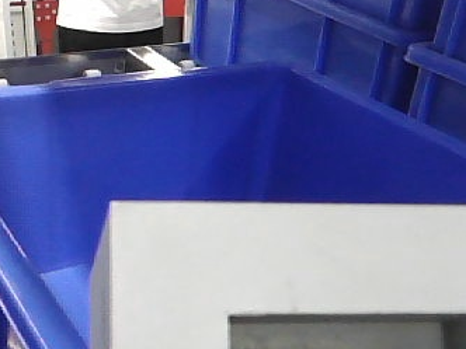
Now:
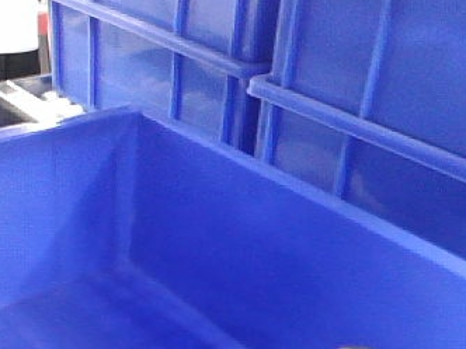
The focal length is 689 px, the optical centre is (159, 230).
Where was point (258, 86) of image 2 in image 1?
[417, 52]
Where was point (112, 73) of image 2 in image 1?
[254, 42]
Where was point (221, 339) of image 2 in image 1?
hidden
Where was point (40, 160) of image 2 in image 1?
[182, 107]
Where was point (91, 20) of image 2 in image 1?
out of view
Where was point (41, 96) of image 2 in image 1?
[178, 63]
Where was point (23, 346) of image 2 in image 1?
hidden
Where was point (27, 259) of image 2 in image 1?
hidden
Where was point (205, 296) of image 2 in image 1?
hidden
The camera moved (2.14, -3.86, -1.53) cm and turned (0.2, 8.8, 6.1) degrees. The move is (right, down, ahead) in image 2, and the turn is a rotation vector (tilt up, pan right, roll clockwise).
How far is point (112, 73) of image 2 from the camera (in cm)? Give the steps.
Same point in image 1: (254, 42)
Lens distortion: small
Without the rotation = (254, 42) rotated by (-0.2, -8.8, -6.1) degrees = (128, 43)
Shift in y = 43 - 73 = -30 px
Pixels from centre = 43 - 230 = -187 px
Depth = (focal length * move down - pixels from centre * move ahead) / shift = (689 * (-3.86) - (-187) * (-1.53)) / (-30) = (-2659.54 - 286.11) / (-30) = -2945.65 / (-30) = 98.2 cm
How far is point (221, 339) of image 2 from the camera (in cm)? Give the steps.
Same point in image 1: hidden, so can't triangulate
Depth: about 61.0 cm
